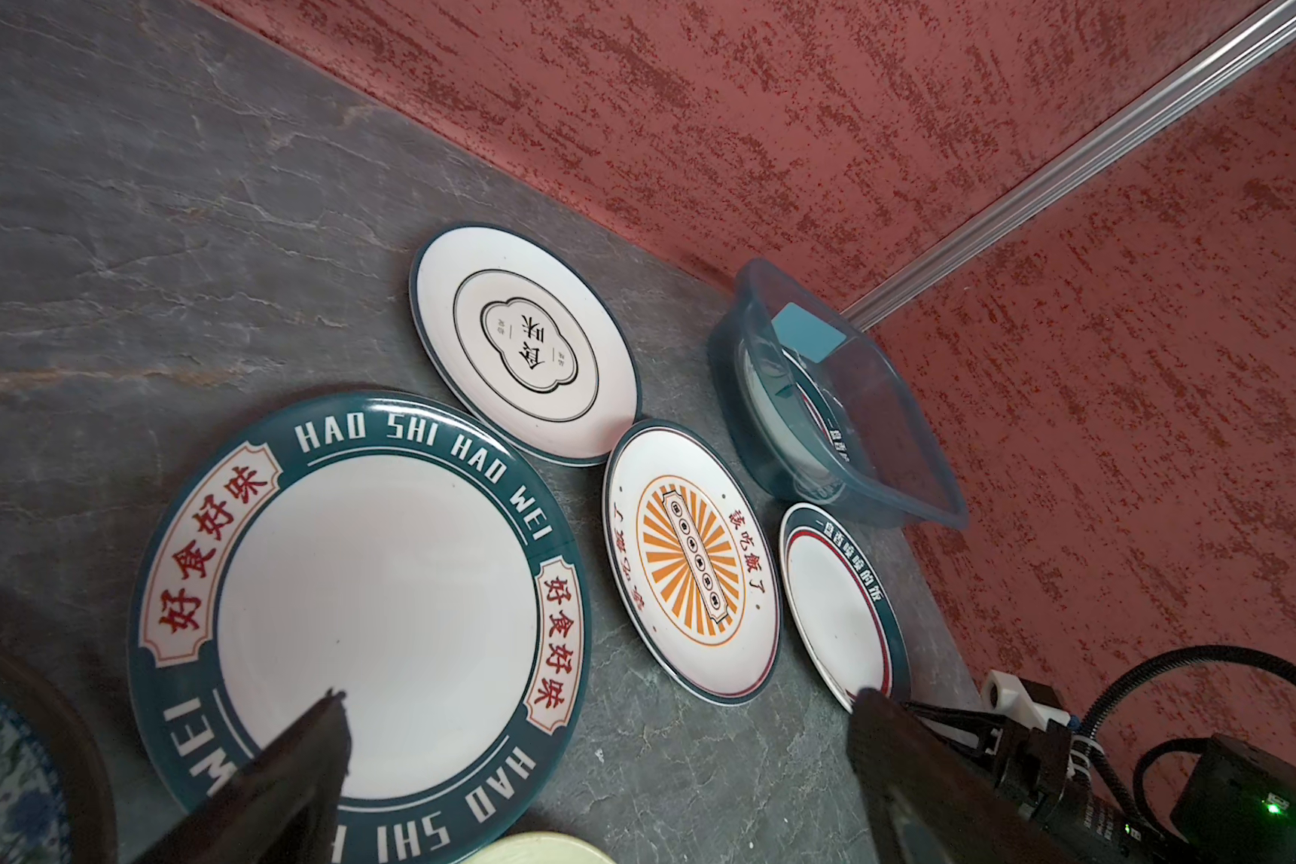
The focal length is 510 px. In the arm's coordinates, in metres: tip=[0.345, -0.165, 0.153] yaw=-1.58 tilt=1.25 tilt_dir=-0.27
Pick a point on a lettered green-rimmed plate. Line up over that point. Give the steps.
Lettered green-rimmed plate: at (383, 593)
Going straight down, the gripper lands at: (346, 802)
Offset right in the image ≈ -0.007 m, ignoring height (the point only appears right of the landing spot because of the viewpoint)
Offset up in the image ≈ 0.069 m
Image right, in the arm's axes = (cos(yaw), sin(yaw)) = (cos(-1.58), sin(-1.58)) = (-0.009, -1.000)
Image up, in the arm's axes = (-sin(yaw), cos(yaw)) = (1.000, -0.009)
Move = offset right × image right + offset up × image up = -0.007 × (-0.009, -1.000) + 0.069 × (1.000, -0.009) = (0.069, 0.006) m
New position = tip + move = (0.345, -0.165) + (0.069, 0.006) = (0.414, -0.159) m
Distance to move = √(0.069² + 0.006²) = 0.069 m
Lined up before the move (within 0.02 m)? 0.069 ≥ 0.02, so no
